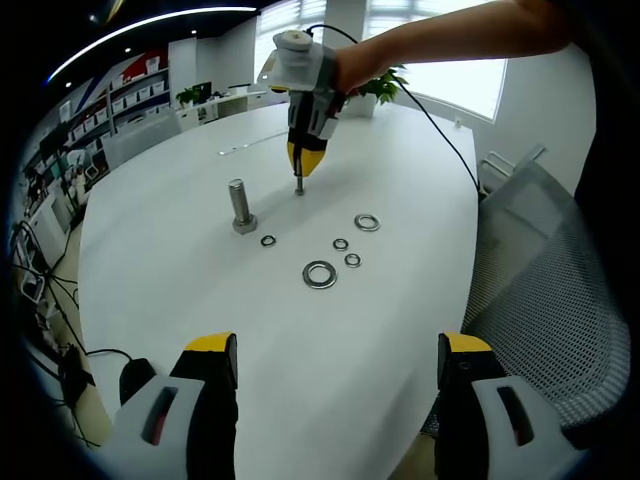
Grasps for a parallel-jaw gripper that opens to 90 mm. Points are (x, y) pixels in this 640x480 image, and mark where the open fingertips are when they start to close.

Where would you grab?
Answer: [[231, 212], [249, 196]]

